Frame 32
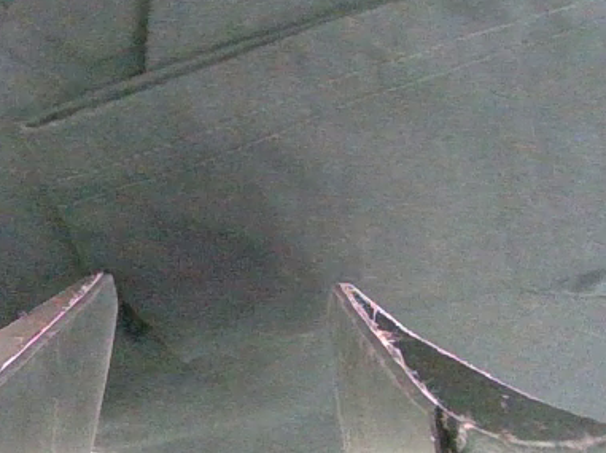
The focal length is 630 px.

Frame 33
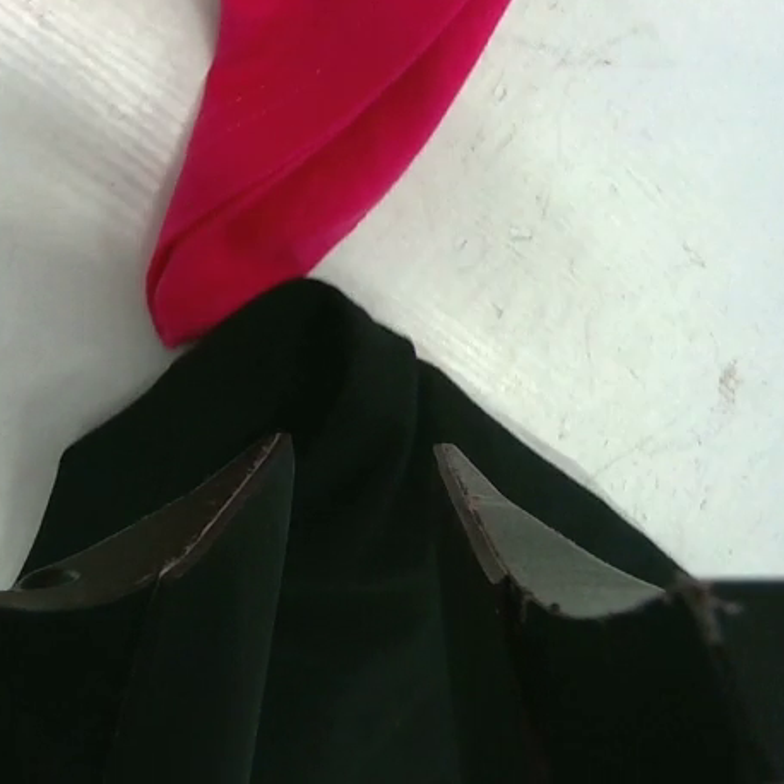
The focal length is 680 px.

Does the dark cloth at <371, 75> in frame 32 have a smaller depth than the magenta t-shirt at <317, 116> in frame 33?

no

